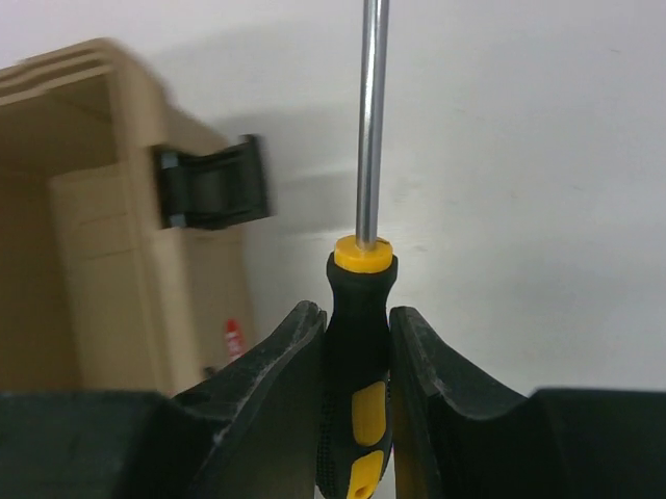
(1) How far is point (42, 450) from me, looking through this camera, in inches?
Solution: The depth is 1.3 in.
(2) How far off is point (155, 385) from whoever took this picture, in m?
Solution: Close to 0.454 m.
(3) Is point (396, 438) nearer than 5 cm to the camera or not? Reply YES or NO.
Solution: NO
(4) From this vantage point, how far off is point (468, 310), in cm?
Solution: Depth: 39.6 cm.
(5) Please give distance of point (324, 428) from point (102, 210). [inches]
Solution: Best guess: 15.9 in.
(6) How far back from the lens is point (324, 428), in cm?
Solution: Estimated at 13.9 cm.
